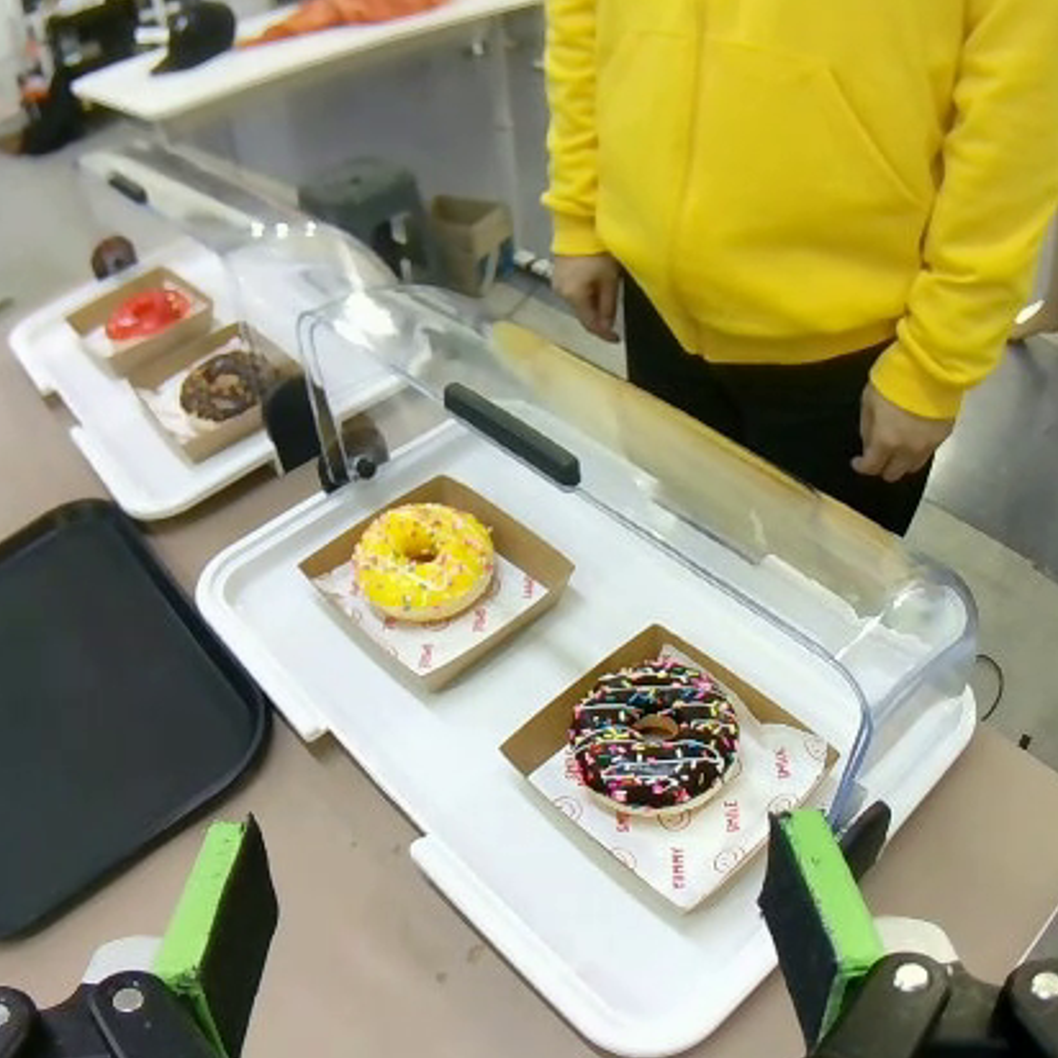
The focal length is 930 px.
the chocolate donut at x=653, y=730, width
0.090 metres
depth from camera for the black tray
0.565 metres
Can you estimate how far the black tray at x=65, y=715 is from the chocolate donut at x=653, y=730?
0.399 metres
